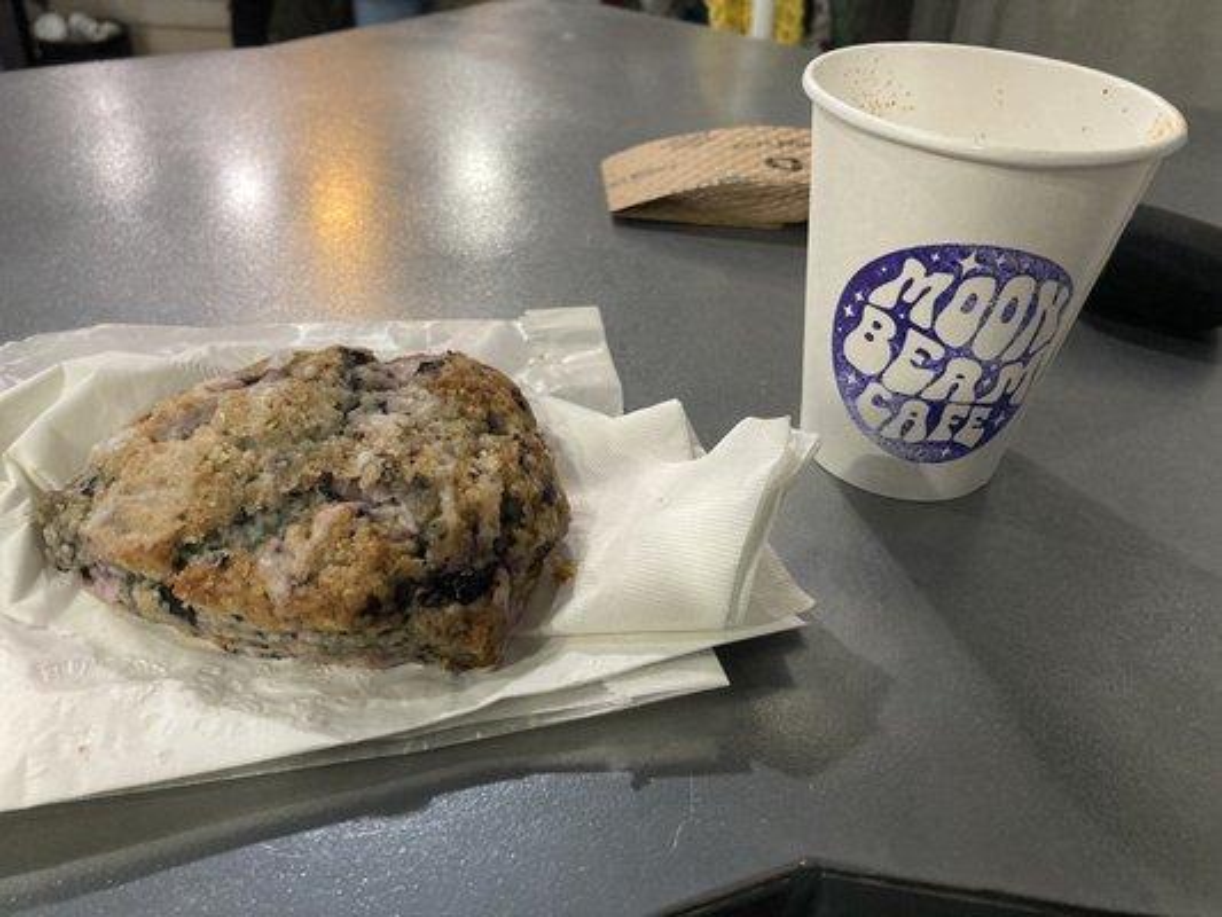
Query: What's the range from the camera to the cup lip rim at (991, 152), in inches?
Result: ~13 inches
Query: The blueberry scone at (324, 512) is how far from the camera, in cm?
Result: ~32 centimeters
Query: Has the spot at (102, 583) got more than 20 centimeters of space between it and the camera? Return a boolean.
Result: True
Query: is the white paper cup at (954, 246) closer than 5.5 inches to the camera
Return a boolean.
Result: False
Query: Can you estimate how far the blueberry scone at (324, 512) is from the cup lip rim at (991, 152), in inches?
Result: ~7 inches
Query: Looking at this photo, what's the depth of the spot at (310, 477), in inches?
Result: ~13 inches
